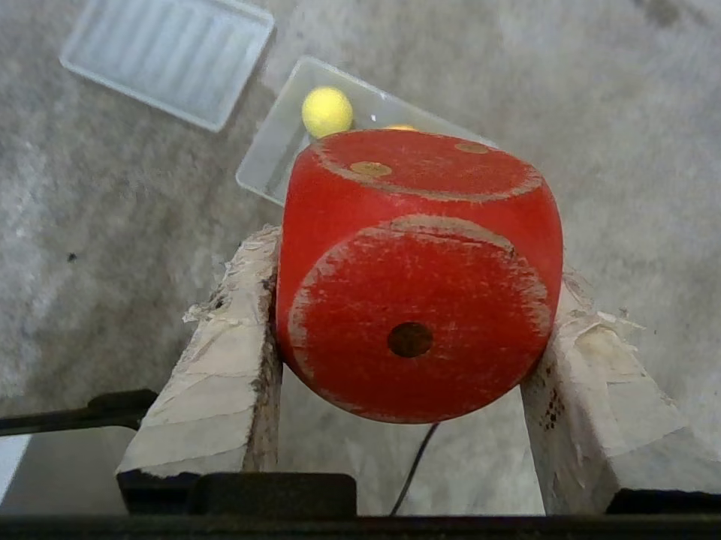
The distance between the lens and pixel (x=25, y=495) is 378mm.
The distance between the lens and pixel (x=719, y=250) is 598mm.
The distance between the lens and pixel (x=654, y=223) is 606mm.
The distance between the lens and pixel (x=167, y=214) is 656mm.
